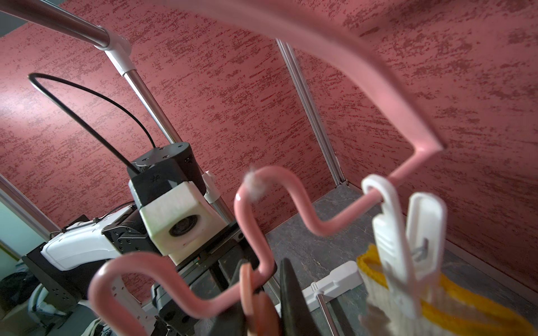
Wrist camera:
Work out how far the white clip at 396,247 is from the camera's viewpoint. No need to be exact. 75 mm.
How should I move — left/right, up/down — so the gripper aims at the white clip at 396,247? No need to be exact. Right: 52 mm, then up: 27 mm.
